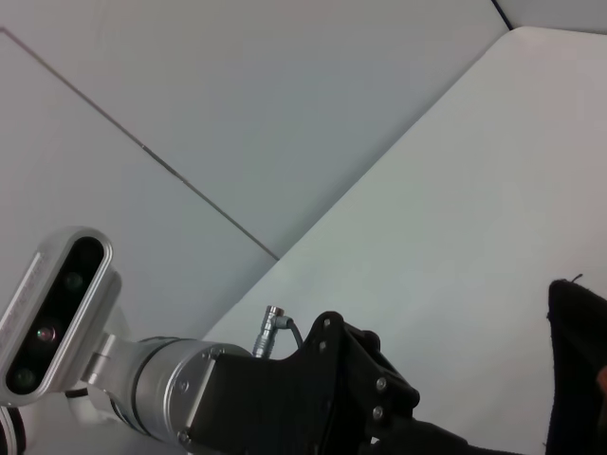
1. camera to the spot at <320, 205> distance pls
73.1 centimetres
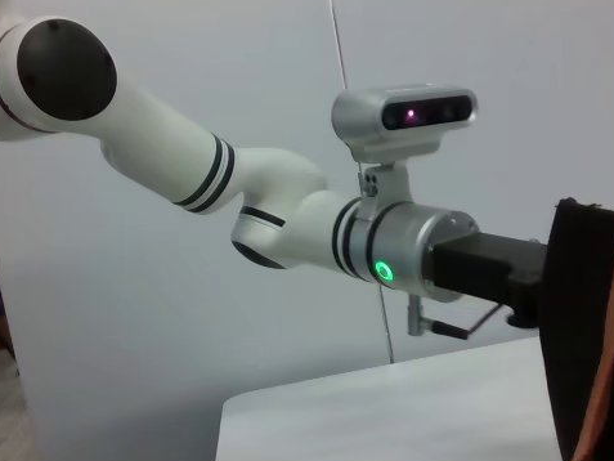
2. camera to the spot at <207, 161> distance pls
53.6 centimetres
